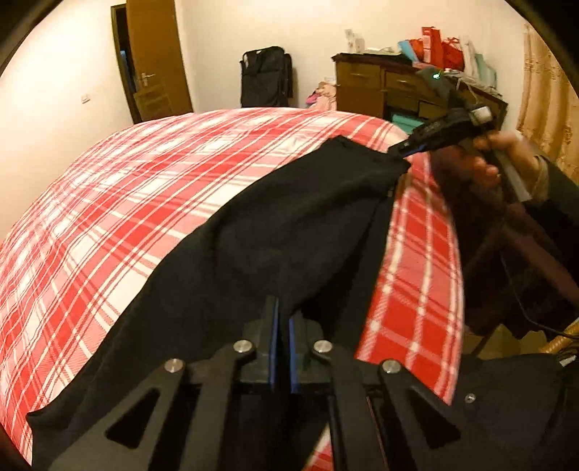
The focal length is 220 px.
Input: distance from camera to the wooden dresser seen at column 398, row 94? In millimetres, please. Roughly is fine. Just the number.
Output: 999
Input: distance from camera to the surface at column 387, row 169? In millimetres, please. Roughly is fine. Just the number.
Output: 269
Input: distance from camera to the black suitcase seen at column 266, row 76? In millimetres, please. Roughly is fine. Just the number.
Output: 1557
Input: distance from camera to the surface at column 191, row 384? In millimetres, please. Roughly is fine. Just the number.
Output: 61
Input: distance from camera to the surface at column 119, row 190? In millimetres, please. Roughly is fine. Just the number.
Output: 327
